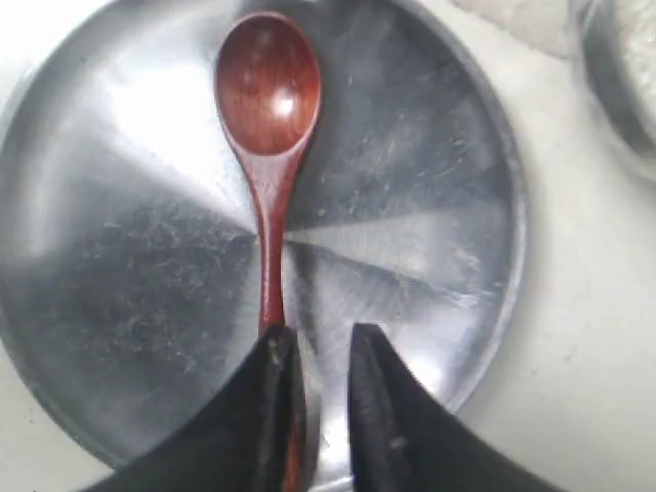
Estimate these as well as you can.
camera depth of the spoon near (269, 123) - 0.183 m
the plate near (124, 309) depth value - 0.201 m
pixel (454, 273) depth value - 0.194 m
